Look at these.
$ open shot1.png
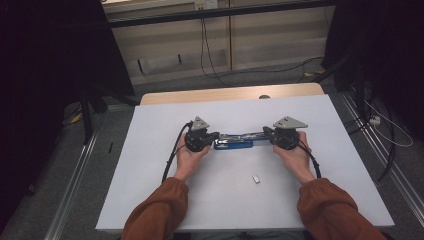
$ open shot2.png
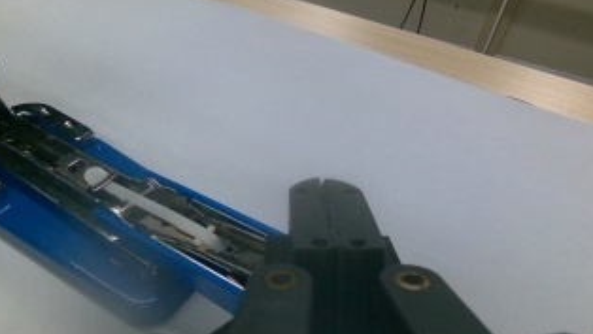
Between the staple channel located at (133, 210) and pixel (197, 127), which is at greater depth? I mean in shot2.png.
pixel (197, 127)
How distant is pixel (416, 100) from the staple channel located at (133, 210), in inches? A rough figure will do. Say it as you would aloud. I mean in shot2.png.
seven inches
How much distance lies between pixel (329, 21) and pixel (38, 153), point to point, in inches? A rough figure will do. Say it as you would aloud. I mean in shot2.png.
twelve inches
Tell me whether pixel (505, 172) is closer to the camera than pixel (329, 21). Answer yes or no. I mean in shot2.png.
yes
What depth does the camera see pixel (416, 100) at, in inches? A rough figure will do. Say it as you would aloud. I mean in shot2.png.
ten inches
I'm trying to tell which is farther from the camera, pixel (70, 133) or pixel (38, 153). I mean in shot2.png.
pixel (70, 133)
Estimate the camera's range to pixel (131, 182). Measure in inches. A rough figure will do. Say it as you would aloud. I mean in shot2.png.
six inches
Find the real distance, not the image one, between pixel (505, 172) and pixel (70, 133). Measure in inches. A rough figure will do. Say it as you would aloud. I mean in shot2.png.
eight inches
